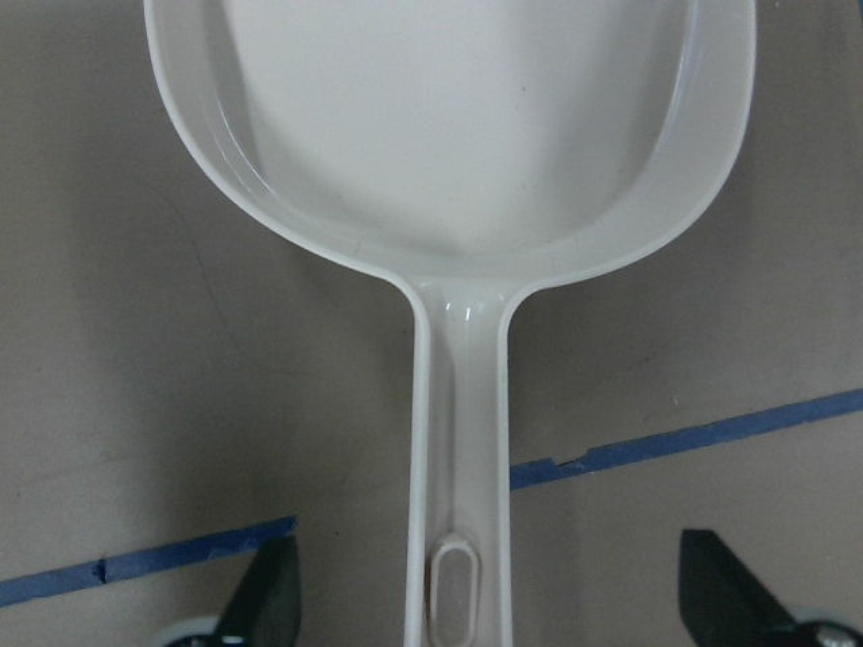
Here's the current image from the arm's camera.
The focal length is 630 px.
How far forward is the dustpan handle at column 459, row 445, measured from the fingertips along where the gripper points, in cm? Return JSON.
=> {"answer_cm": 3.8}
